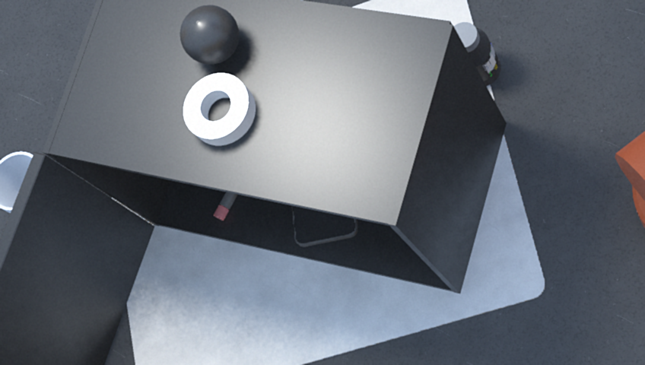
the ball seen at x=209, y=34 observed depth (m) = 1.21
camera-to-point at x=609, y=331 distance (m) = 1.31
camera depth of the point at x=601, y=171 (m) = 1.37
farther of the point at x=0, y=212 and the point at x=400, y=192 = point at x=0, y=212
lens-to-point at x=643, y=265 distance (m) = 1.32
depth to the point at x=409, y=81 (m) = 1.19
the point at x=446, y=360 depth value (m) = 1.36
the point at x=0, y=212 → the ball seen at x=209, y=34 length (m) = 0.52
